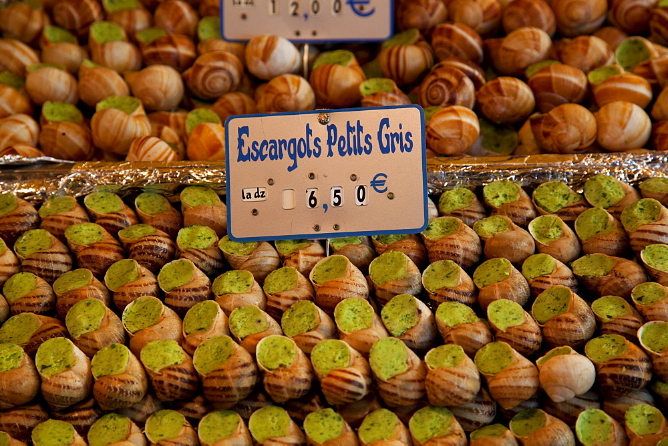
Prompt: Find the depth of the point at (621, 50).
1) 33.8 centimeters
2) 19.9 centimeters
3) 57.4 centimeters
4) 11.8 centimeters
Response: 3)

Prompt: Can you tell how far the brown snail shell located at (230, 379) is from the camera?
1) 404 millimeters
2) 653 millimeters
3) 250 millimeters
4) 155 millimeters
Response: 1)

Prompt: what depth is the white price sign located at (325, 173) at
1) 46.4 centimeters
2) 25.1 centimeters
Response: 1)

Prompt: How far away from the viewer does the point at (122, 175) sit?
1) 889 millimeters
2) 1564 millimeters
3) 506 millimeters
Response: 3)

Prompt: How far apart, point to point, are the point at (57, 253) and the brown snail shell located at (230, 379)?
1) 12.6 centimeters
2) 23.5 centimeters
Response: 1)

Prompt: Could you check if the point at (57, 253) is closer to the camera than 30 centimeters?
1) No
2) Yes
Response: 1)

